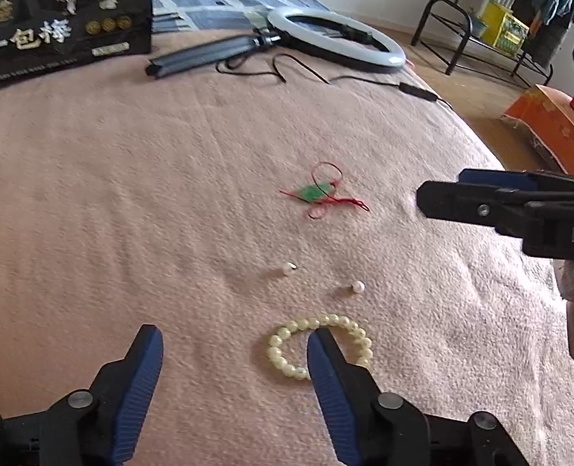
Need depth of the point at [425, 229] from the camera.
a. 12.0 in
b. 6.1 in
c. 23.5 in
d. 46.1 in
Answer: a
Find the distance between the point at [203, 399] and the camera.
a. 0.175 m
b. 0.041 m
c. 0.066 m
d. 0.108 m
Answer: a
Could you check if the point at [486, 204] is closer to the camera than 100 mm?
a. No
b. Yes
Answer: a
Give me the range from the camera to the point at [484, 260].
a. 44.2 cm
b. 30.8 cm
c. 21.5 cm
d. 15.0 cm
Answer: b
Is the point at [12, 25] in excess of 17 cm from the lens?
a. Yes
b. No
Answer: a
